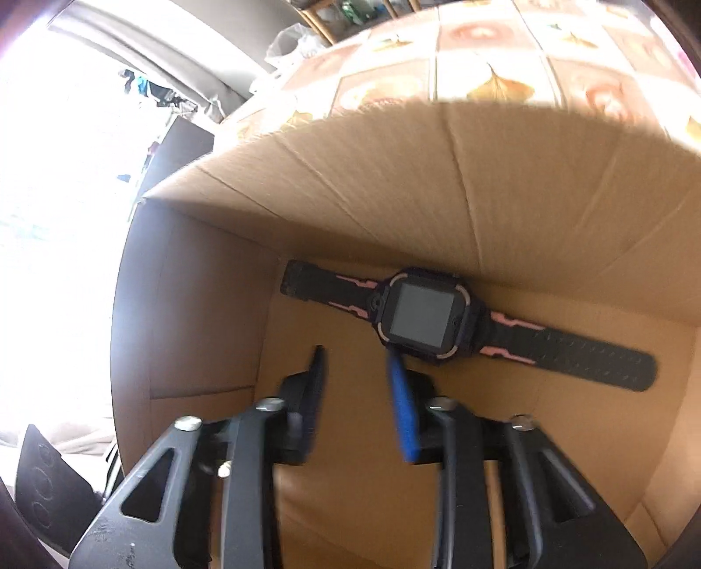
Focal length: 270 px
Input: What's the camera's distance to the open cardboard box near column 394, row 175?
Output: Depth: 6.1 centimeters.
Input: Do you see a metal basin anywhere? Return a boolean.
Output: False
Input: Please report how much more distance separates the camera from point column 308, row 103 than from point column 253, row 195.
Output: Point column 308, row 103 is 12.5 centimeters farther back.
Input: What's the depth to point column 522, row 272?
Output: Its depth is about 9.3 centimeters.
